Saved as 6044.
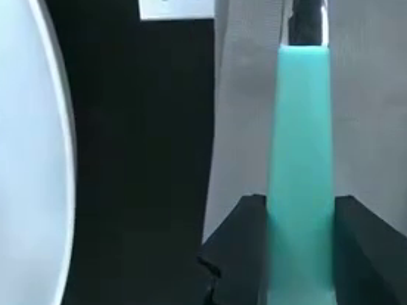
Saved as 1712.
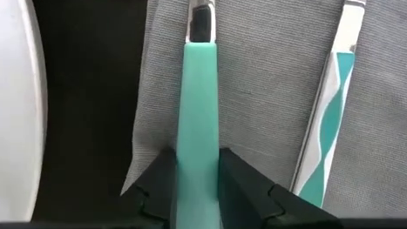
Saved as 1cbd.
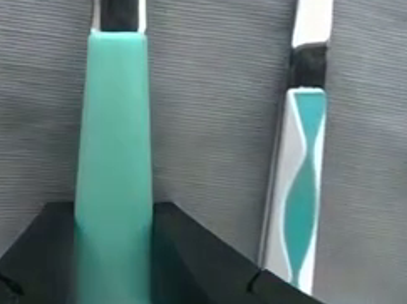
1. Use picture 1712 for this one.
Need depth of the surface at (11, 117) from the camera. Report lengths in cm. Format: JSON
{"estimate_cm": 9.8}
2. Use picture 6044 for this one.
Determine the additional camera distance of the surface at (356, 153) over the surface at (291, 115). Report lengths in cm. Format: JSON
{"estimate_cm": 3.7}
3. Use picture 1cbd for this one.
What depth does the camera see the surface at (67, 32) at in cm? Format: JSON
{"estimate_cm": 10.0}
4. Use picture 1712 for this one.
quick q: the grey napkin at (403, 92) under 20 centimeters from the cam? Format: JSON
{"estimate": true}
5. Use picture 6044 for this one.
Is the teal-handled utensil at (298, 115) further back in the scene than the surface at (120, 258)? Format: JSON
{"estimate": false}
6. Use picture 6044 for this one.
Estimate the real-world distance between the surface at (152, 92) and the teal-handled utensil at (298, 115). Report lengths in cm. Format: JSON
{"estimate_cm": 6.0}
